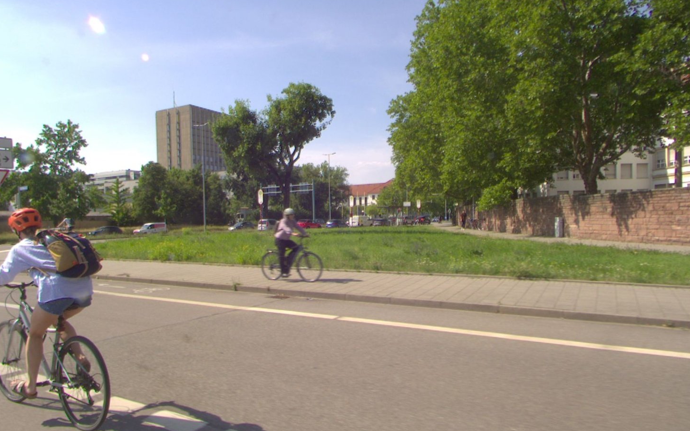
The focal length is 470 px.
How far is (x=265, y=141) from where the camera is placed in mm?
32909

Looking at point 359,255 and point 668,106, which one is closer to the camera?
point 359,255

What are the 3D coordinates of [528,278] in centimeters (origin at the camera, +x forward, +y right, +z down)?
(1083, 413, 137)

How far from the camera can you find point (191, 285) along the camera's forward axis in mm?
11696

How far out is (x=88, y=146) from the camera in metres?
62.5

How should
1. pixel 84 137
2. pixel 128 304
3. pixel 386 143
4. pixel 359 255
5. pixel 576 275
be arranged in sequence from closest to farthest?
pixel 128 304, pixel 576 275, pixel 359 255, pixel 386 143, pixel 84 137

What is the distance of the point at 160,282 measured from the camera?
484 inches

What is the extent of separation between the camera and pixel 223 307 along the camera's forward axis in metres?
8.77

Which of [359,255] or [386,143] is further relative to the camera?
[386,143]

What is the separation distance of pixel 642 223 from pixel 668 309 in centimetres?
1593

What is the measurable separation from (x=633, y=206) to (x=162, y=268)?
2044 cm

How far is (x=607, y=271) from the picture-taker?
445 inches

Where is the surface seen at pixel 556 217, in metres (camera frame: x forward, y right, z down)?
(28.45, 12.41, 0.15)

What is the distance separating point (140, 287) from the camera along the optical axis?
11.4 m

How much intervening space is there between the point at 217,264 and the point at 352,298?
7103 millimetres

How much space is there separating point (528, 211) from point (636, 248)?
12403mm

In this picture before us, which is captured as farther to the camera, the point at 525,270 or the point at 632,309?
the point at 525,270

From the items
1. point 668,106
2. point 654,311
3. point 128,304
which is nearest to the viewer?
point 654,311

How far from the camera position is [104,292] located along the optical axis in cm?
342

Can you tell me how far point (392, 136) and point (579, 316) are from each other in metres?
34.8

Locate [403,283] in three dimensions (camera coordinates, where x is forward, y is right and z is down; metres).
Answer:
(10.65, 1.30, 1.50)

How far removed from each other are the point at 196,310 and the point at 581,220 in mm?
23444

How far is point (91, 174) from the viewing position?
6163cm
